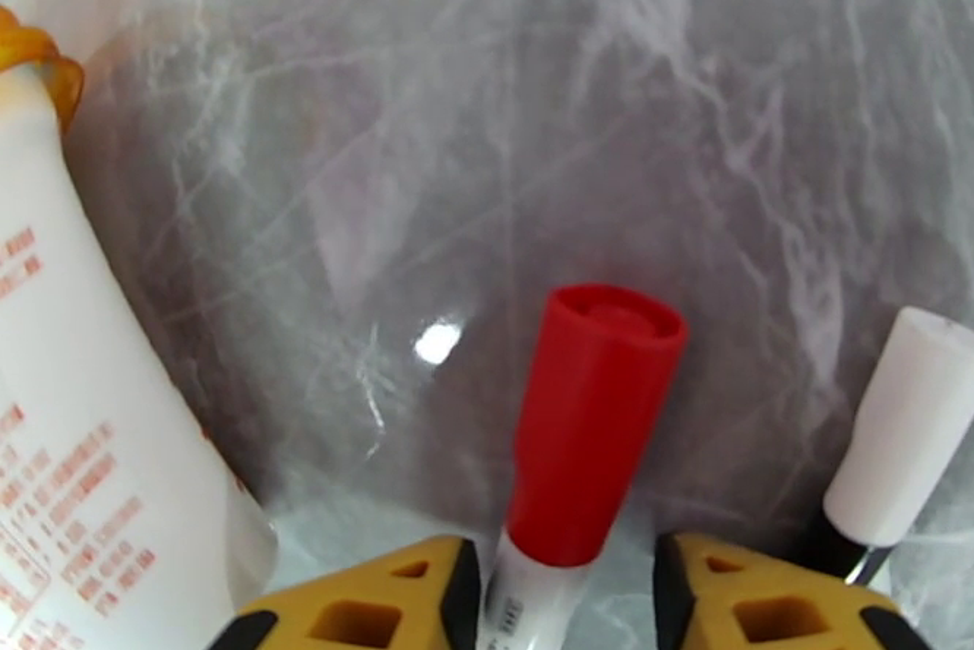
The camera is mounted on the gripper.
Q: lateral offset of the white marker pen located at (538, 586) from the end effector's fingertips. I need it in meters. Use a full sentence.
To line the gripper up with the white marker pen located at (538, 586), it needs to move 0.007 metres left.
